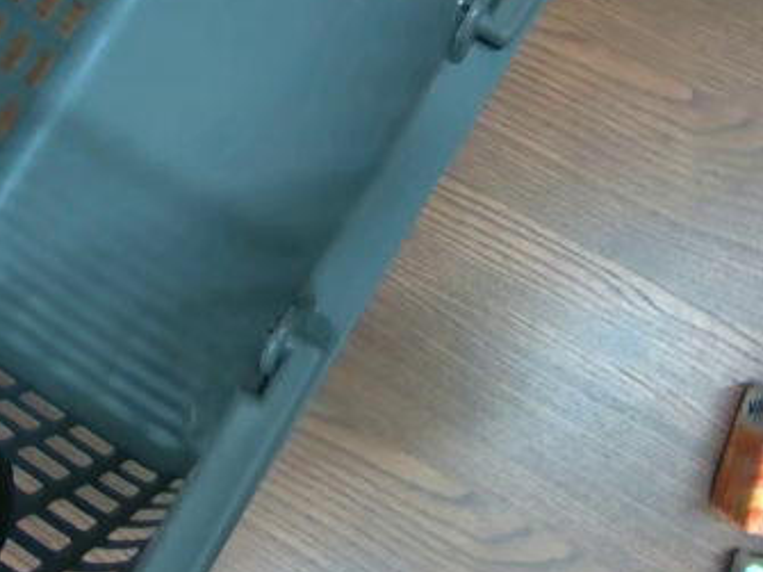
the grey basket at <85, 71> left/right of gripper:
Left
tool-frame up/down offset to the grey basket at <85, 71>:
2.0 inches down
